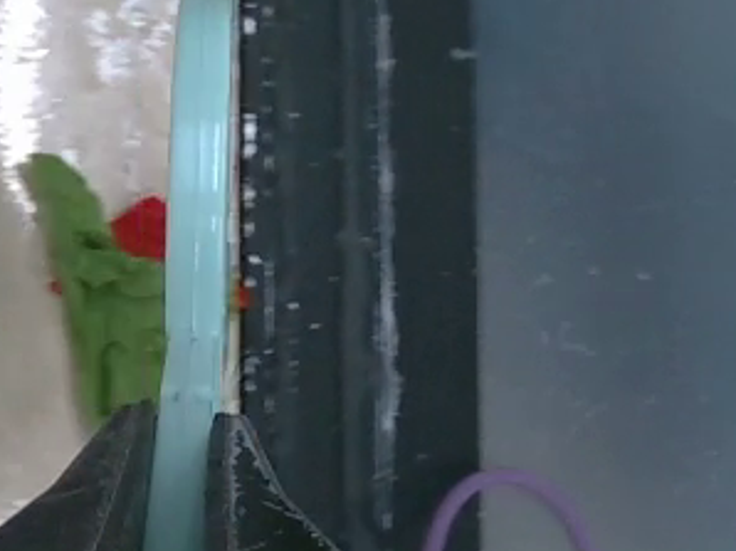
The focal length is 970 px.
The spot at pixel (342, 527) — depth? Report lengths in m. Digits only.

0.384

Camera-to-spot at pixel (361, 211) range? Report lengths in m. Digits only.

0.402

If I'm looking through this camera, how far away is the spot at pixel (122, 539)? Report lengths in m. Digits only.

0.096

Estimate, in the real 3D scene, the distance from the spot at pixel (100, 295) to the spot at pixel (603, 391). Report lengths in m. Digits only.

0.248

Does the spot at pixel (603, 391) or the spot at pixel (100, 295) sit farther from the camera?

spot at pixel (603, 391)

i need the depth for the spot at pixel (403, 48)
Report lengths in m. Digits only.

0.419

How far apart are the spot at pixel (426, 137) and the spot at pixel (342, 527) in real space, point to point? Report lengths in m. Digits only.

0.167

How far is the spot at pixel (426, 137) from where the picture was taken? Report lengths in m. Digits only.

0.421

